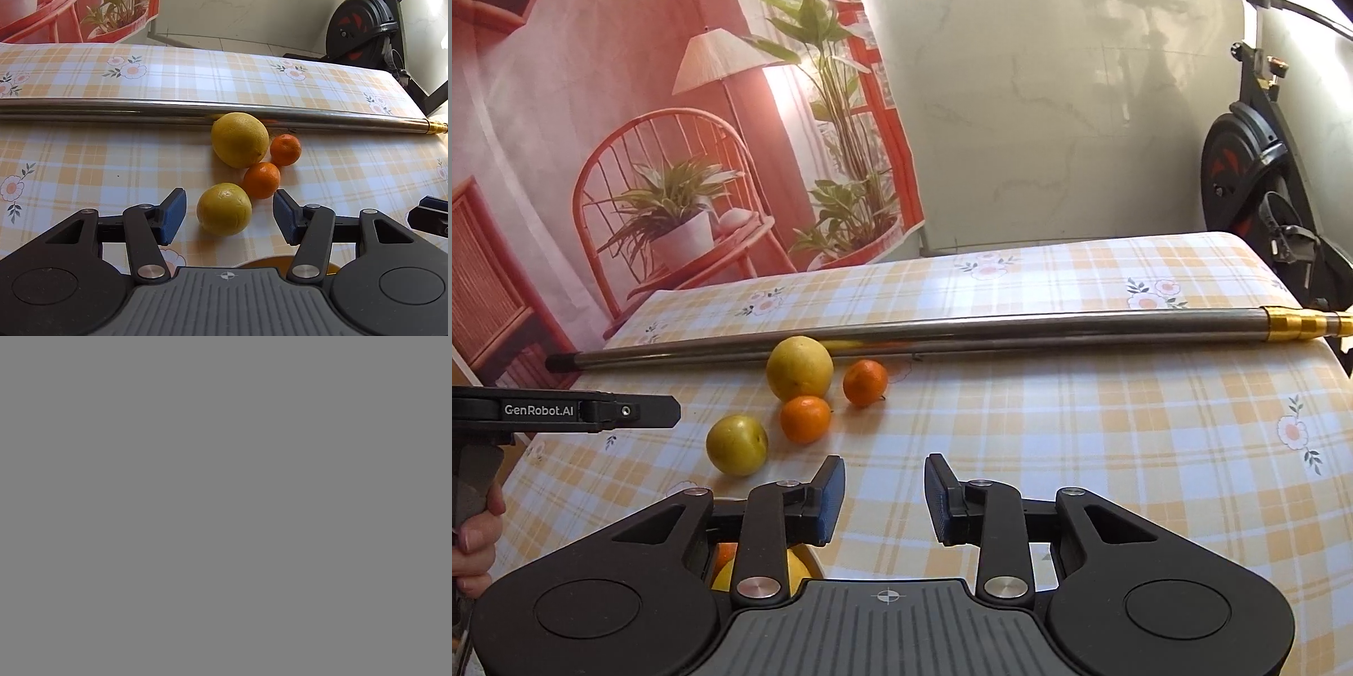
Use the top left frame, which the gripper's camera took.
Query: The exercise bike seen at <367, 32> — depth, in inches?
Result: 40.5
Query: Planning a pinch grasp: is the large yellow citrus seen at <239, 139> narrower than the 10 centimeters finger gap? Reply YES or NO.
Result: YES
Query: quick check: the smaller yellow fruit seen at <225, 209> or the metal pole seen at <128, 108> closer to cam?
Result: smaller yellow fruit
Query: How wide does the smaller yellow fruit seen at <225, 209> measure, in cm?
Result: 4.6
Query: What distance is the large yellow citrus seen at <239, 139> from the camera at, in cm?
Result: 25.2
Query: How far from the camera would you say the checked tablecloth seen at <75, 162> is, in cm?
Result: 24.0
